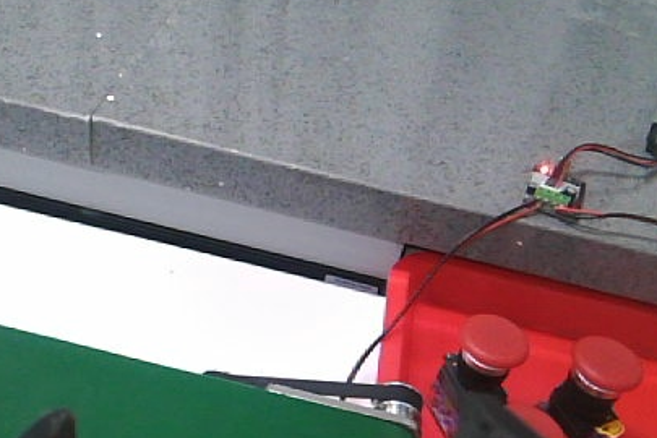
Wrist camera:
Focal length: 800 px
Question: What does the red button at 493,341 measure across?
Answer: 3.5 centimeters

